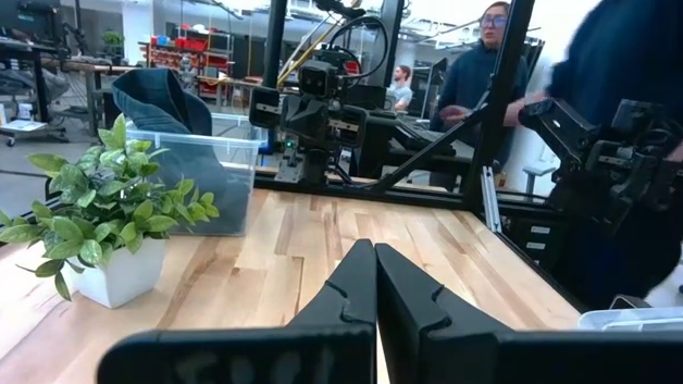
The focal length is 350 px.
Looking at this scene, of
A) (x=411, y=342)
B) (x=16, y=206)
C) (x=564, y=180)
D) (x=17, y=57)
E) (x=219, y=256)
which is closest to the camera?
(x=411, y=342)

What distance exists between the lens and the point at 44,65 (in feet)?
9.916

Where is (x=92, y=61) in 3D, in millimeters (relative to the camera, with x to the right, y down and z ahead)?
(-2315, -1214, 3283)

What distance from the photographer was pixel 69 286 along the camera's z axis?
357mm

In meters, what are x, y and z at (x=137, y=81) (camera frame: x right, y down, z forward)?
(-0.308, -0.167, 0.532)

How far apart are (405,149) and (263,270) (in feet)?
2.117

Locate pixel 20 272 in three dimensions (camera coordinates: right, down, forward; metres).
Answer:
(-0.346, 0.087, 0.379)

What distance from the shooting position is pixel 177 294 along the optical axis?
0.384 meters

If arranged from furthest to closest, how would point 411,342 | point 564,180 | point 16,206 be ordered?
point 16,206 > point 564,180 > point 411,342

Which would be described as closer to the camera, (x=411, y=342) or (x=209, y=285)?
(x=411, y=342)

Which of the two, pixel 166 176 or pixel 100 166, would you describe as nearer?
pixel 100 166

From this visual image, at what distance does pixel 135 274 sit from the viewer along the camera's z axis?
1.169 feet

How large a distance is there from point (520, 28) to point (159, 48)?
3963 millimetres

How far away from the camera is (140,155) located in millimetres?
346

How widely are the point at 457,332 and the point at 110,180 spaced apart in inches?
13.74

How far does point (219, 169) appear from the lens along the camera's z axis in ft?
1.624

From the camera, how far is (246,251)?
486 mm

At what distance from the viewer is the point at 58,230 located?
302mm

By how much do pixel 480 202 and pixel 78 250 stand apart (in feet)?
2.311

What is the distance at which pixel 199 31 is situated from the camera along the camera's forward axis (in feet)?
12.938

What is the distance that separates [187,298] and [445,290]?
37.0cm

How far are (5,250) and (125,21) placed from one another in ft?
13.808

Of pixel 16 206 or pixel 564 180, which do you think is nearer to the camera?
pixel 564 180
